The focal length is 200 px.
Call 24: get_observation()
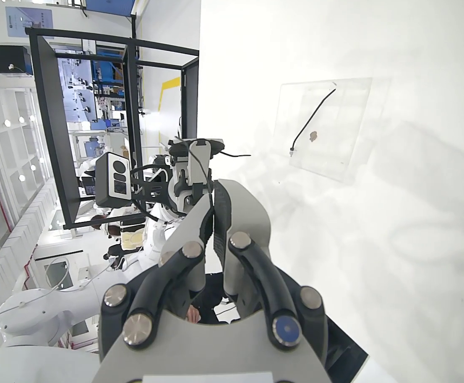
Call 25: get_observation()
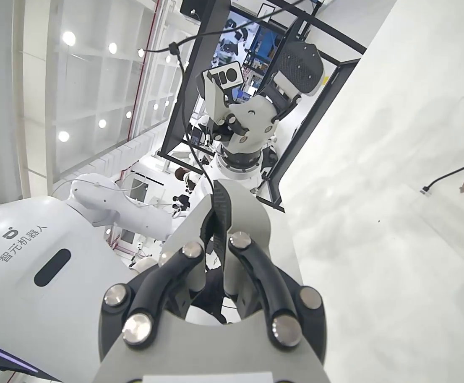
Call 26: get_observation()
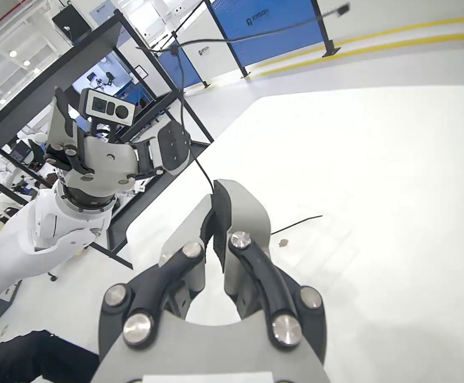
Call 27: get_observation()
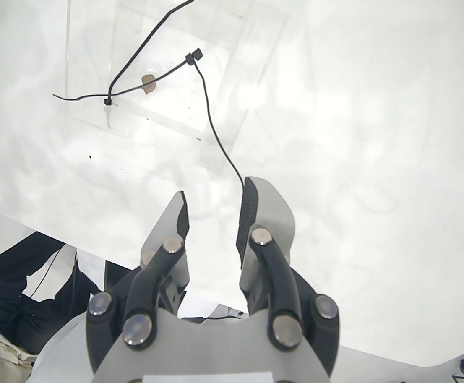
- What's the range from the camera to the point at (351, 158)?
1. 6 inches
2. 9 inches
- 1
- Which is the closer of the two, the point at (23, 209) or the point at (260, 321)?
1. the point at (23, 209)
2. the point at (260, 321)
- 2
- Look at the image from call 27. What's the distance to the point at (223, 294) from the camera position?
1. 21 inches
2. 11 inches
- 2
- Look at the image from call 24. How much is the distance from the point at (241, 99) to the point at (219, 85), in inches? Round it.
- 4 inches
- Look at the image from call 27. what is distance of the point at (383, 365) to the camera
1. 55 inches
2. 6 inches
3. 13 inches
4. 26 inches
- 1
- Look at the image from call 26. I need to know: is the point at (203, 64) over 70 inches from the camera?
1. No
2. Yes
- 2
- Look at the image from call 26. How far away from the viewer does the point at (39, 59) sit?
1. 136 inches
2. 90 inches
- 1
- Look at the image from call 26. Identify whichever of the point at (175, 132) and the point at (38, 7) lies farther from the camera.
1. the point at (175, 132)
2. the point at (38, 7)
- 2
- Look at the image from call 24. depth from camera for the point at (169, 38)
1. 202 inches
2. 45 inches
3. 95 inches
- 3
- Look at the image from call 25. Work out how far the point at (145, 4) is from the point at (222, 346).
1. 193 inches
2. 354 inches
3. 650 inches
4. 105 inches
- 1
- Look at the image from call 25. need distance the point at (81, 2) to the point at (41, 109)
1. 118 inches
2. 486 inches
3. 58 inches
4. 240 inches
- 3
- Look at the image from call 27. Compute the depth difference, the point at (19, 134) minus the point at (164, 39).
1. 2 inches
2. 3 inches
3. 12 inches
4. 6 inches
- 1
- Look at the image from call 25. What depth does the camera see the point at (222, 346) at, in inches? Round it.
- 2 inches
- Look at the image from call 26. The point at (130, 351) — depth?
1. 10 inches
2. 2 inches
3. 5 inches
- 2
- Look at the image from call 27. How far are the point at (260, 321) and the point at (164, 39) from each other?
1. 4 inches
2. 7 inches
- 2
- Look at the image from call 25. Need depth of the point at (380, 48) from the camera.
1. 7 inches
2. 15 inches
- 2
